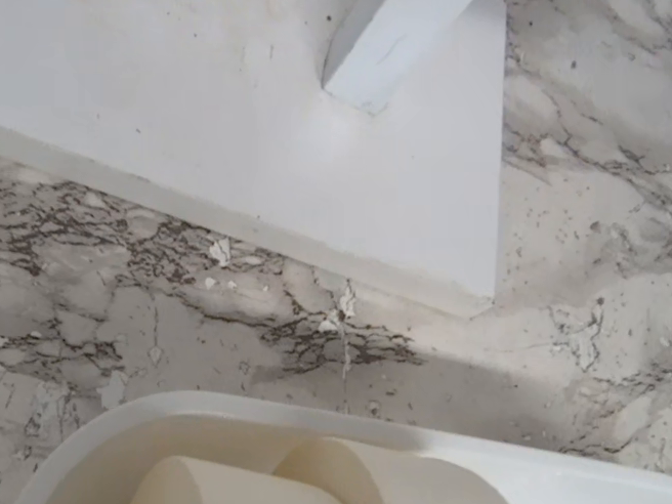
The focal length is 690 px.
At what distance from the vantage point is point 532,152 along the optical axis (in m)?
0.36

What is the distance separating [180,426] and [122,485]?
1.9cm

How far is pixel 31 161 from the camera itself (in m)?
0.23

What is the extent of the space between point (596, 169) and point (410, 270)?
14.7cm

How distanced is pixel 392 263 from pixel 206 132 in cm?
8.4

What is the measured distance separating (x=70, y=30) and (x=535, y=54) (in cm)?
23.9

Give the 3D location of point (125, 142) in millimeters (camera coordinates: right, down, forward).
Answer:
(-74, -35, 238)

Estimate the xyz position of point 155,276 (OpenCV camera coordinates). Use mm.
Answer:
(-66, 8, 242)

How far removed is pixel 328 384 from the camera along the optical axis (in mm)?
261

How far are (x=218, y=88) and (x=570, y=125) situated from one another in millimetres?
195

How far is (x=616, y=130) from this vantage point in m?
0.40

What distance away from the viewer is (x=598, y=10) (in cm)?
42.8

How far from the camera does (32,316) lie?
0.21m

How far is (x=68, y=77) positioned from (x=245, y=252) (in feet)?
0.28

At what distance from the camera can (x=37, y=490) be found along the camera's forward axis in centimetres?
13.8

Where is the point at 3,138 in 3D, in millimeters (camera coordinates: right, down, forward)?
(-111, -35, 222)

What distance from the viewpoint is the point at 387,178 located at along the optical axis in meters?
0.29

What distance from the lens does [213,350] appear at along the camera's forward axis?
0.24m
